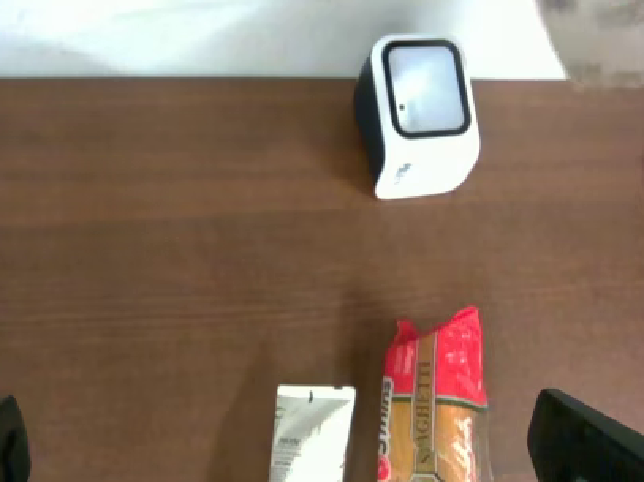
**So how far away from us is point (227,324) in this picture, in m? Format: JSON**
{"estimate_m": 0.407}

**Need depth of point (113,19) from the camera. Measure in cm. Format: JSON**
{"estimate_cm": 42.6}

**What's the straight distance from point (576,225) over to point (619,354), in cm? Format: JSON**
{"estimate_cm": 13.0}

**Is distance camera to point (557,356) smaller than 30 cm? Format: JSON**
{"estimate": false}

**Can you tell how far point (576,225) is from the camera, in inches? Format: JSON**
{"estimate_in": 21.0}

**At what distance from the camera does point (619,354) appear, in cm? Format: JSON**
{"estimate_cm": 48.0}

